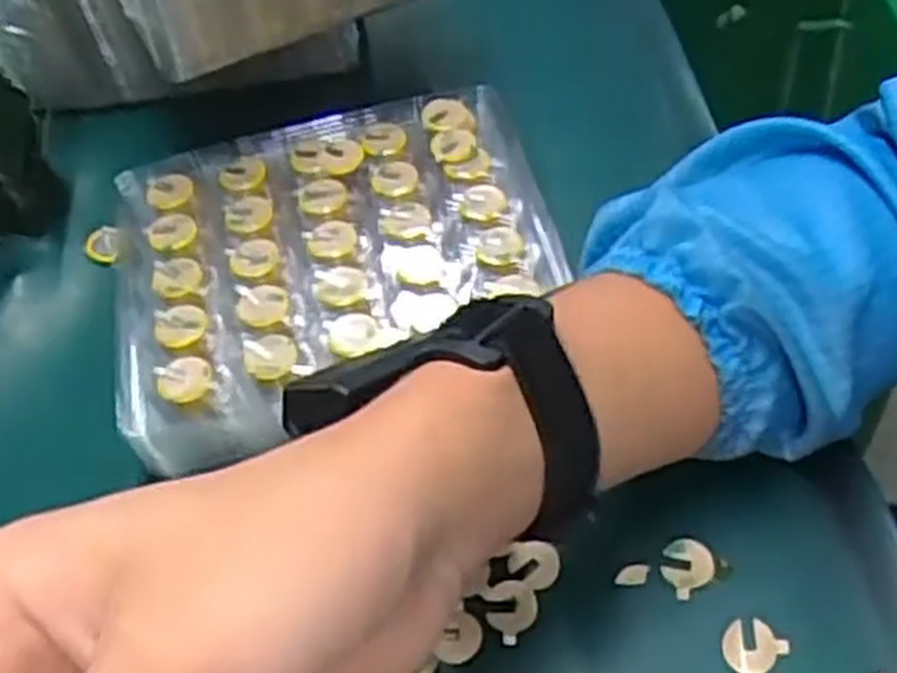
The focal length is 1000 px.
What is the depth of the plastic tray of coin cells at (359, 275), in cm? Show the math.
Endpoints: (114, 399), (564, 249)
Actual size ~ 19.5 cm
Size in the image = sqrt((564 - 114)**2 + (399 - 249)**2) = 474 px
Distance = focal length * actual size / size in the image = 1000 * 19.5 / 474 = 41.1 cm
